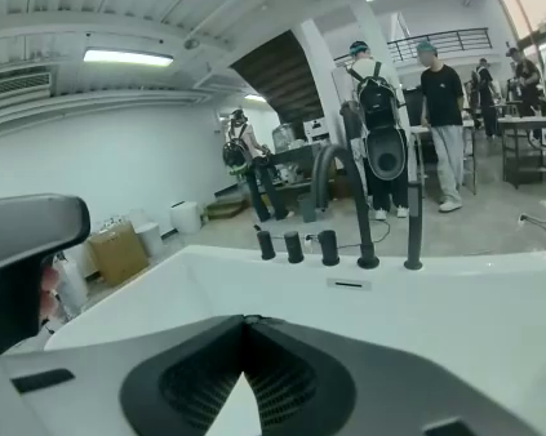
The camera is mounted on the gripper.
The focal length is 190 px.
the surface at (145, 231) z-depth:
2.41 m
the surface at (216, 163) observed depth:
4.29 m
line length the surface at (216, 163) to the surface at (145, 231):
2.45 m
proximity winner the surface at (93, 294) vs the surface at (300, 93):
the surface at (93, 294)
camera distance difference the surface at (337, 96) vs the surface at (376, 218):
1.49 m
